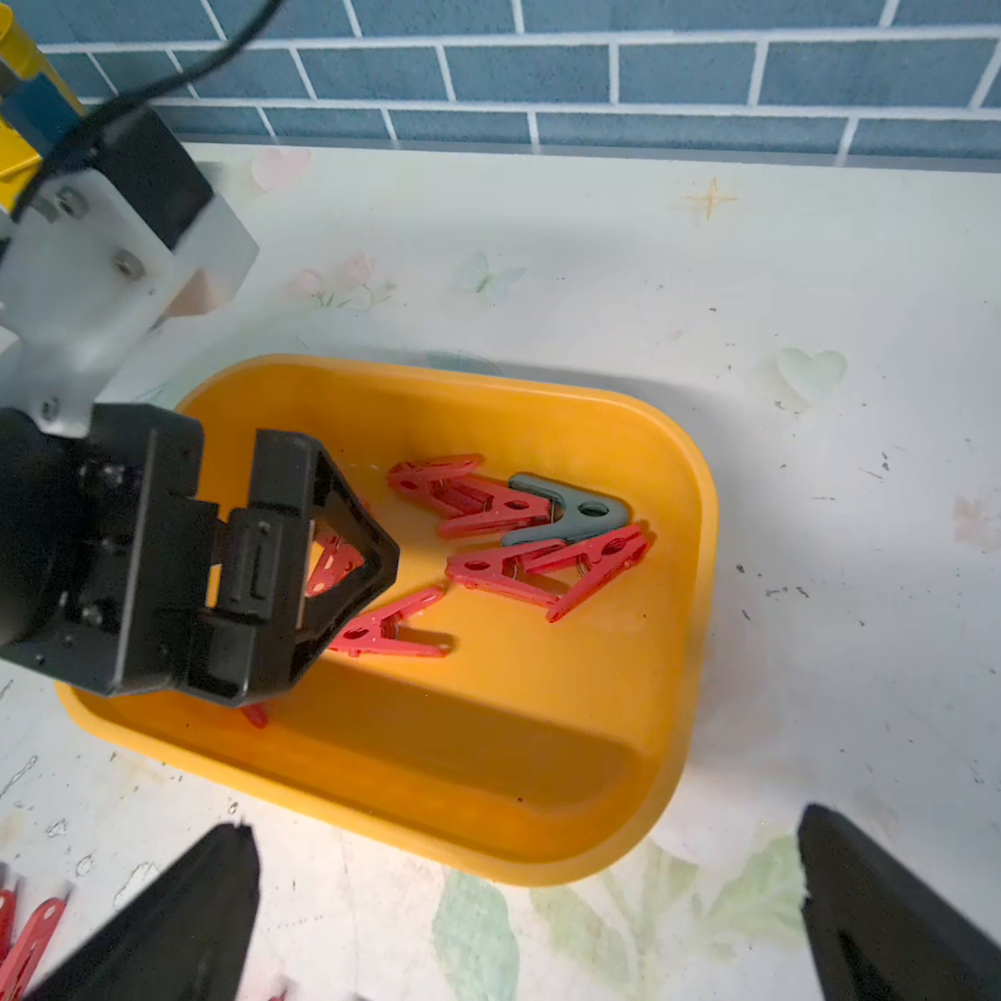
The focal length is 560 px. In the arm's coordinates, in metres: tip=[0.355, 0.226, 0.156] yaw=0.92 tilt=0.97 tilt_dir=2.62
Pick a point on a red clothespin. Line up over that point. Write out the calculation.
Red clothespin: at (0, 968)
Where the gripper would land: (561, 843)
Offset right in the picture: about -0.242 m
Offset up in the picture: about -0.046 m
Picture right, in the arm's axes = (cos(yaw), sin(yaw)) = (cos(0.92), sin(0.92)) = (0.606, 0.796)
Picture up, in the arm's axes = (-sin(yaw), cos(yaw)) = (-0.796, 0.606)
Move = offset right * picture right + offset up * picture up = -0.242 * (0.606, 0.796) + (-0.046) * (-0.796, 0.606) = (-0.110, -0.221) m
New position = tip + move = (0.355, 0.226) + (-0.110, -0.221) = (0.245, 0.005) m
Length of the move = sqrt((-0.110)^2 + (-0.221)^2) = 0.247 m
Lined up before the move (within 0.02 m)? 0.247 >= 0.02, so no
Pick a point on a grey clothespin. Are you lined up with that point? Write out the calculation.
Grey clothespin: at (590, 512)
Where the gripper would land: (561, 843)
Offset right in the picture: about 0.013 m
Offset up in the picture: about 0.132 m
Picture right, in the arm's axes = (cos(yaw), sin(yaw)) = (cos(0.92), sin(0.92)) = (0.606, 0.796)
Picture up, in the arm's axes = (-sin(yaw), cos(yaw)) = (-0.796, 0.606)
Move = offset right * picture right + offset up * picture up = 0.013 * (0.606, 0.796) + 0.132 * (-0.796, 0.606) = (-0.097, 0.090) m
New position = tip + move = (0.355, 0.226) + (-0.097, 0.090) = (0.258, 0.316) m
Length of the move = sqrt((-0.097)^2 + 0.090^2) = 0.132 m
Lined up (within 0.02 m)? 0.132 >= 0.02, so no
